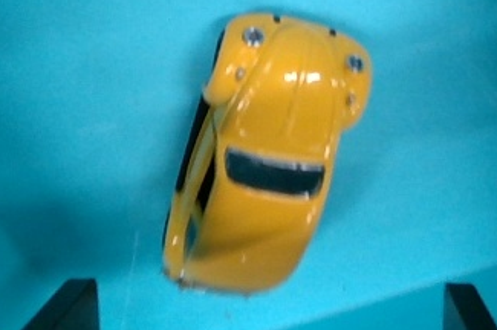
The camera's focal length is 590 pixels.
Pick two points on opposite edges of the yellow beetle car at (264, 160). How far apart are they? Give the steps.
True span ≈ 9.5 cm
Edge pixels: (223, 292), (309, 21)
Apparent span = sqrt((309 - 223)^2 + (292 - 21)^2) = 284 px
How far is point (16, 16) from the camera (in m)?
0.175
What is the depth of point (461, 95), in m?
0.216
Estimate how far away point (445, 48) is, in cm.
20.5
